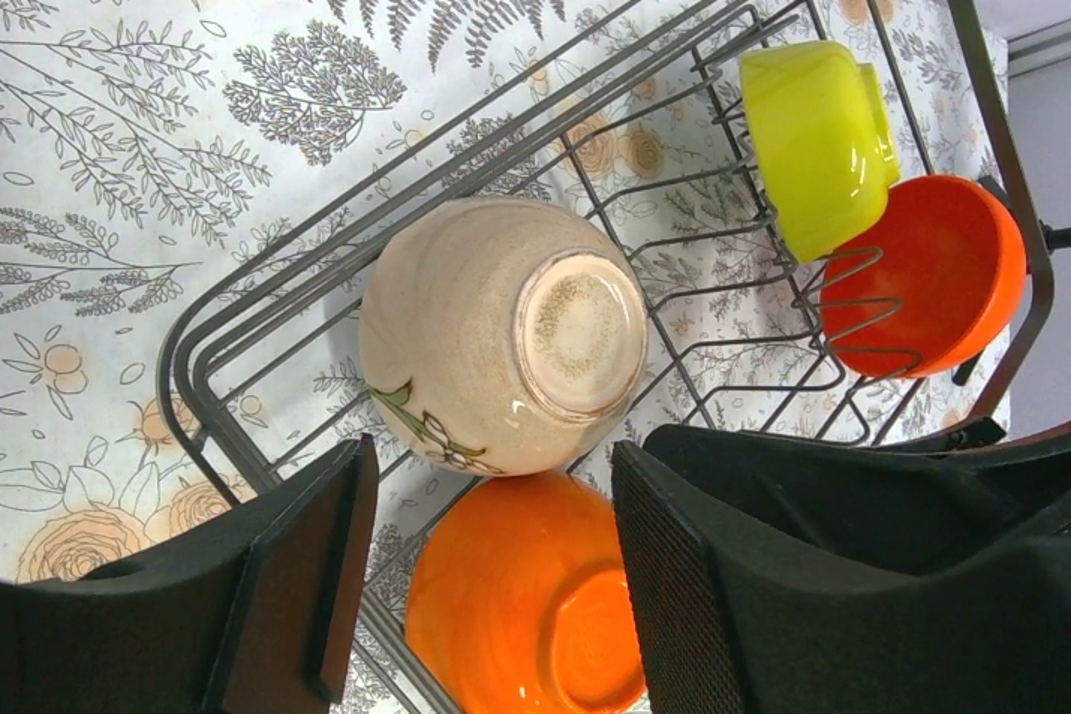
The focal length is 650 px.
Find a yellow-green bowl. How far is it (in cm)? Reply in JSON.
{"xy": [811, 93], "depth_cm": 29.2}
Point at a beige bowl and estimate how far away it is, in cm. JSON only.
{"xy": [502, 315], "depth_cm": 20.9}
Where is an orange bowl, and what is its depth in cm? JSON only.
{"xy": [947, 268], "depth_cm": 32.6}
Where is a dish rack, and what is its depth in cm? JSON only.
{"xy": [250, 325], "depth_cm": 25.0}
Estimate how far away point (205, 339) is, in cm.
24.2
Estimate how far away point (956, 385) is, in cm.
54.1
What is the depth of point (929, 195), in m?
0.336
